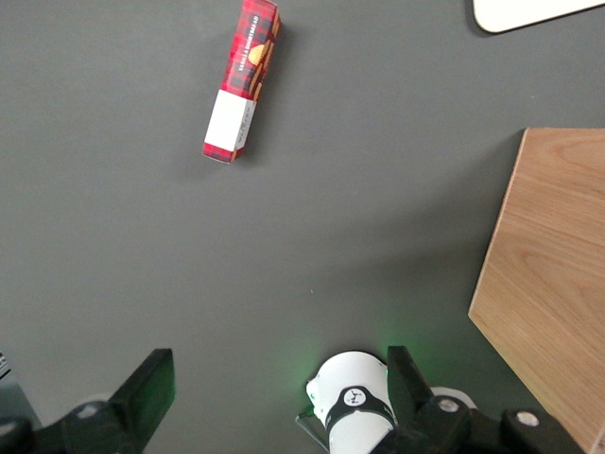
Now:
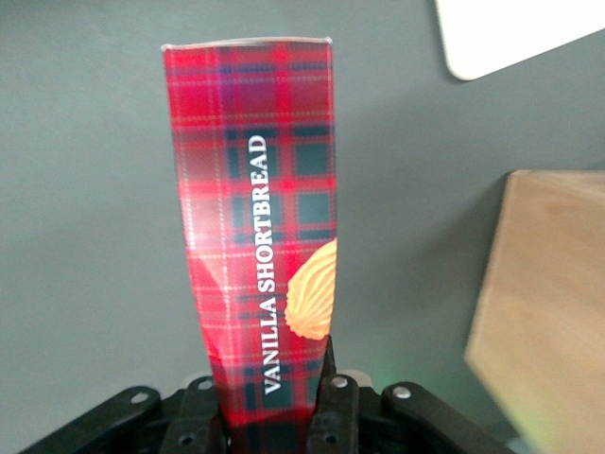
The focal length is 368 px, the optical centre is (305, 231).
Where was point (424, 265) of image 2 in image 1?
[436, 210]
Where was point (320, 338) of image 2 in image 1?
moved
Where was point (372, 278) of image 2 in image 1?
[385, 215]
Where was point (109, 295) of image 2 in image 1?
[150, 190]
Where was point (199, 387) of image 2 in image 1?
on the gripper
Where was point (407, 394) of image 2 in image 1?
on the gripper
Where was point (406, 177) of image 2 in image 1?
[427, 119]
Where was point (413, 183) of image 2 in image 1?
[433, 125]
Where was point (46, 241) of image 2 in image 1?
[110, 130]
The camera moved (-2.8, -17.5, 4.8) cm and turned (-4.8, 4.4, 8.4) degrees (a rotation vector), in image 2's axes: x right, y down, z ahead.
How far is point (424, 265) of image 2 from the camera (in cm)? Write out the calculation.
Same point in image 1: (436, 210)
Lens distortion: small
Without the rotation = (436, 210) rotated by (4.8, -4.4, -8.4) degrees = (400, 163)
Disparity in y = 163 - 265 = -102 px
Pixels from centre = 163 - 231 = -68 px
Depth = (focal length * move down - pixels from centre * move ahead) / disparity = (368 * (-17.5) - (-68) * 4.8) / (-102) = (-6440 - (-326.4)) / (-102) = -6113.6 / (-102) = 59.9 cm
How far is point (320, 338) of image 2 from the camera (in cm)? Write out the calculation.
Same point in image 1: it moved, so can't triangulate
Depth ~ 10.5 cm
